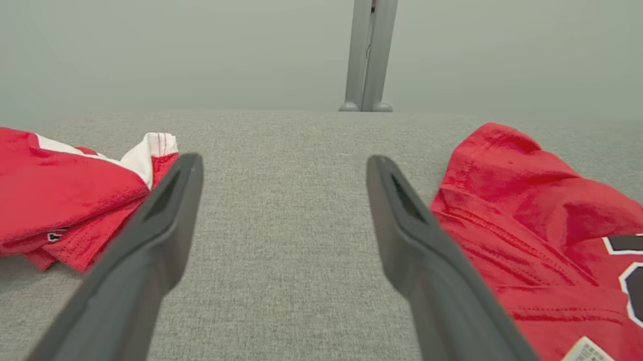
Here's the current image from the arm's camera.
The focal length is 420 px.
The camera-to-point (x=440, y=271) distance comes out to 7.7 cm.
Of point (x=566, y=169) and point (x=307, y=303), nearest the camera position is point (x=307, y=303).
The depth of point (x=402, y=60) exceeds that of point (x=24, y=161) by 49.4 cm.
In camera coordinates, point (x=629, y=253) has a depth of 26.5 cm.
